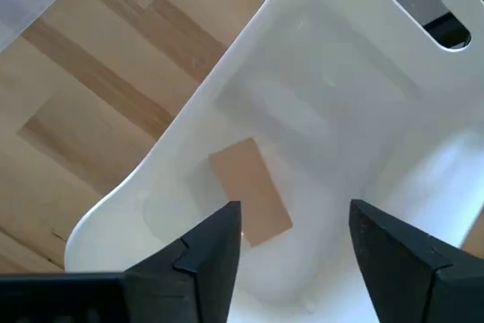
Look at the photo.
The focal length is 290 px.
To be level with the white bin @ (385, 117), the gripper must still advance 11 cm.
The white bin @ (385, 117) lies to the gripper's right.
